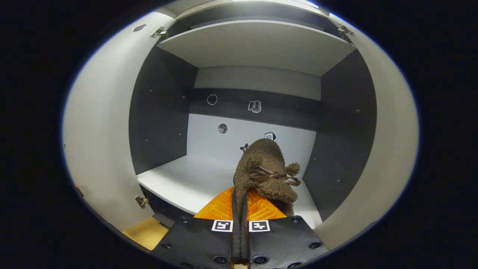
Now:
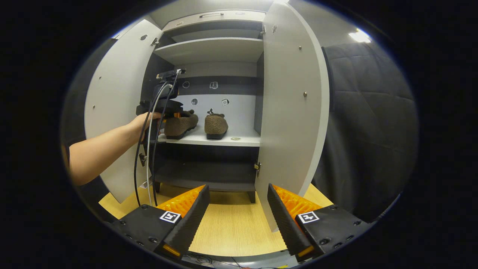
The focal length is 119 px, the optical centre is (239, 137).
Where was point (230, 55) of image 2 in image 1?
[286, 59]
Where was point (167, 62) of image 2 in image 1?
[185, 62]
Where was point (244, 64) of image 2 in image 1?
[303, 77]
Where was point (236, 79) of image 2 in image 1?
[291, 101]
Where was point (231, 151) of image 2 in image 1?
hidden
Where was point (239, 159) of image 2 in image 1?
hidden
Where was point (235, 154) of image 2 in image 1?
hidden
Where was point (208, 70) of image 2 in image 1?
[248, 81]
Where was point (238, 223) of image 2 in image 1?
out of view
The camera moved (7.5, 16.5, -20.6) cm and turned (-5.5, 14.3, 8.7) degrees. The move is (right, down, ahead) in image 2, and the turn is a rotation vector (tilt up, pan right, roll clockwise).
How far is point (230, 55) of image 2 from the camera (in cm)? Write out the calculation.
Same point in image 1: (286, 59)
Lens distortion: too large to triangulate
Estimated depth ≈ 46.2 cm
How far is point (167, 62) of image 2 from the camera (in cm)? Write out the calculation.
Same point in image 1: (185, 62)
Lens distortion: too large to triangulate
Estimated depth ≈ 44.1 cm
